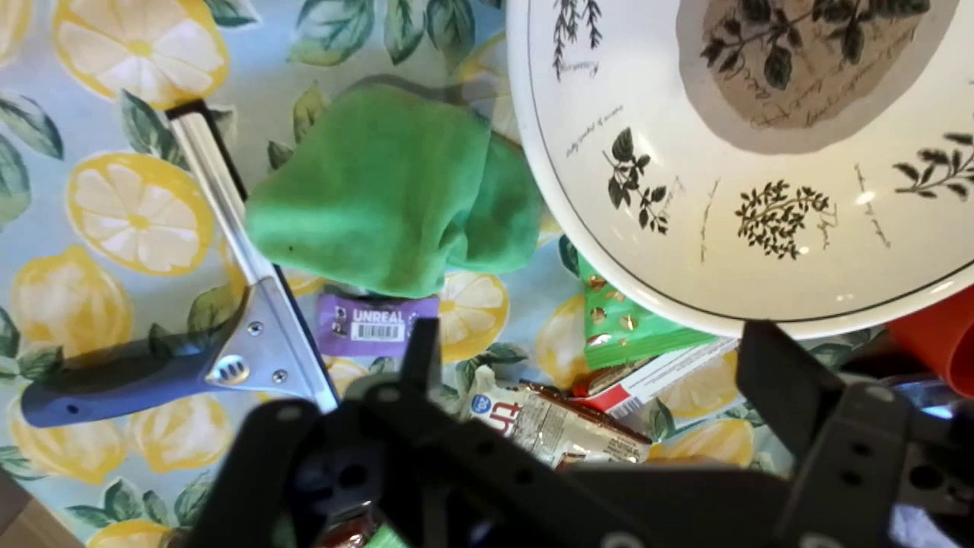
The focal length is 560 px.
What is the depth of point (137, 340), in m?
0.353
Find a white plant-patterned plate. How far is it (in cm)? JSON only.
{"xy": [685, 282], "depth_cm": 30.8}
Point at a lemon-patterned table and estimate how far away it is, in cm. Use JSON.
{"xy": [46, 251], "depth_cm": 32.1}
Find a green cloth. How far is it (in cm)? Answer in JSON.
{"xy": [372, 191], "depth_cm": 28.4}
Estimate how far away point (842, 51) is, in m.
0.301
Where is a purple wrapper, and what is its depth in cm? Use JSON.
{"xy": [372, 325], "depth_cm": 35.0}
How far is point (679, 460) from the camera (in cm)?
44.5
